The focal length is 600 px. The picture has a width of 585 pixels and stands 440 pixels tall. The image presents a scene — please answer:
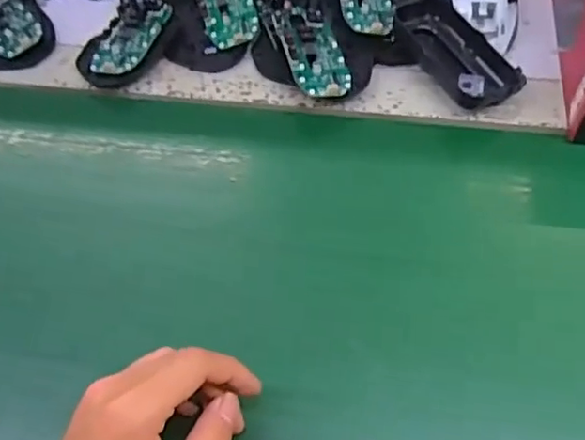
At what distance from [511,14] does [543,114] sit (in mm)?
96

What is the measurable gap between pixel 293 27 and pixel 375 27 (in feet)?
0.216

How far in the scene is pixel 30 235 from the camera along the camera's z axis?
0.623m

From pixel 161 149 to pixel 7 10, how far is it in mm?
221

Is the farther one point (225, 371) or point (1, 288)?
point (1, 288)

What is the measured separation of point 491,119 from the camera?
45.9 centimetres

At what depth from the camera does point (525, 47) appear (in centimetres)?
49.8

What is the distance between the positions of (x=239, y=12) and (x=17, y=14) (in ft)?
0.665

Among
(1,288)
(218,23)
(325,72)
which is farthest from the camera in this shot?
(1,288)

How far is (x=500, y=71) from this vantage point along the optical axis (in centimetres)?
45.7

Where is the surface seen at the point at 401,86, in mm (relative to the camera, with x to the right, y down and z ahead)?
(87, -107, 477)

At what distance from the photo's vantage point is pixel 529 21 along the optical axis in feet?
1.687

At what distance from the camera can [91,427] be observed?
271 mm

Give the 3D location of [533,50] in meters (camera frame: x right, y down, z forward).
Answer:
(0.199, -0.140, 0.496)

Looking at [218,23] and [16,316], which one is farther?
[16,316]

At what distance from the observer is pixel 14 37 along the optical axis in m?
0.516

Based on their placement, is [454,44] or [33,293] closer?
[454,44]

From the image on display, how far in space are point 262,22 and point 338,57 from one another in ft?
0.270

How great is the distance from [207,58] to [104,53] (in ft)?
0.282

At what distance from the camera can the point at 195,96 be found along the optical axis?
1.583 ft

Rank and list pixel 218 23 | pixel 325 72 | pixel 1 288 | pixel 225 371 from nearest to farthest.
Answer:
1. pixel 225 371
2. pixel 325 72
3. pixel 218 23
4. pixel 1 288

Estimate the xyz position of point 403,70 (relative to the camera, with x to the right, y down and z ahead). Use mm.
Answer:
(89, -121, 483)

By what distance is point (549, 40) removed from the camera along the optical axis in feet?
1.643
